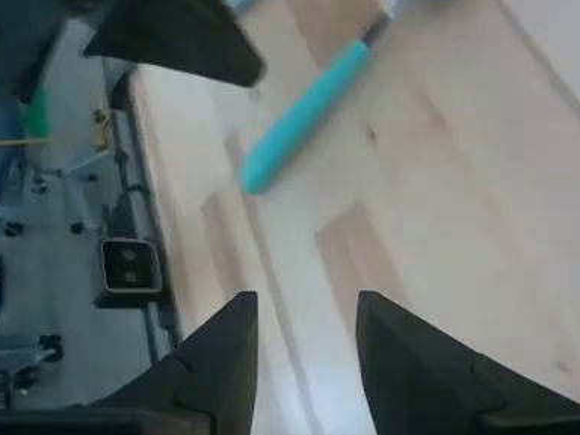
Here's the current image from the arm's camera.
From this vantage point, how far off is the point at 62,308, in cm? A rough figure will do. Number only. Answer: 274
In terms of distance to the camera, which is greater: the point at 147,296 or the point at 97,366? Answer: point at 97,366
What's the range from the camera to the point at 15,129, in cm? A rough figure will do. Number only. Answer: 222
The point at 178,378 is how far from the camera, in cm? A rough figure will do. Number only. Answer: 6
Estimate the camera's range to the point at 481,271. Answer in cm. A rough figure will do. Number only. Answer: 19
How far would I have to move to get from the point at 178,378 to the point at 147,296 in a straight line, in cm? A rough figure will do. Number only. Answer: 29
